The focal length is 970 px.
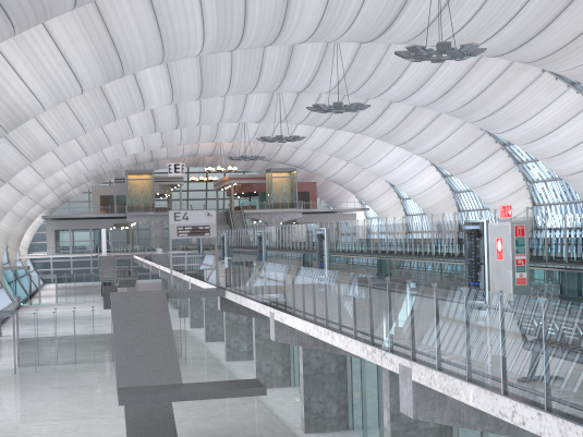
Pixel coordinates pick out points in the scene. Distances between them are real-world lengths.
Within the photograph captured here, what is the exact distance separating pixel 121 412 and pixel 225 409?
3.99m

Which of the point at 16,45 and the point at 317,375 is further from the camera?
the point at 16,45

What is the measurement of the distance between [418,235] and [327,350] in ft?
30.9

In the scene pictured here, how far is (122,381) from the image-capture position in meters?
25.1

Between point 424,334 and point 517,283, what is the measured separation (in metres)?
6.06

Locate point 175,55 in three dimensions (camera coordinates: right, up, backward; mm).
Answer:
(-5676, 8055, -48095)

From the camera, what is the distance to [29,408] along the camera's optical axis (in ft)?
129

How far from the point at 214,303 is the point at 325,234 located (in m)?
30.7

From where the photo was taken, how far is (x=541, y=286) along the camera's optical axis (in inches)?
758

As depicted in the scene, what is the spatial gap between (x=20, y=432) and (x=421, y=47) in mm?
21927

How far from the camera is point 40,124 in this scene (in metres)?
61.0

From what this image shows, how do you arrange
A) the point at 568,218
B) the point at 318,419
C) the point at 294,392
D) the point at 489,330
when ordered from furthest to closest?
the point at 294,392
the point at 318,419
the point at 568,218
the point at 489,330

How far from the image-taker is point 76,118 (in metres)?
62.3

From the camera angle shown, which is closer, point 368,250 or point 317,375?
point 317,375

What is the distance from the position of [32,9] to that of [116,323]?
9398 millimetres

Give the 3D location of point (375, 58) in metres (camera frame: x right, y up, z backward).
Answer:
(5.57, 10.60, -63.95)

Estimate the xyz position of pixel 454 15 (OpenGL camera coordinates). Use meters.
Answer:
(8.14, 10.07, -47.87)

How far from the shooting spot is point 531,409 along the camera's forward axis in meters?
9.13

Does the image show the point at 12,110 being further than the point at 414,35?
No

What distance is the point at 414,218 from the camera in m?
31.6

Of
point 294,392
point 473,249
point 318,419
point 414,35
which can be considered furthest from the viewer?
point 414,35

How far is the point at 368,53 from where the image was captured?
63.4 metres

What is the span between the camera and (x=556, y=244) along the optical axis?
2180 centimetres
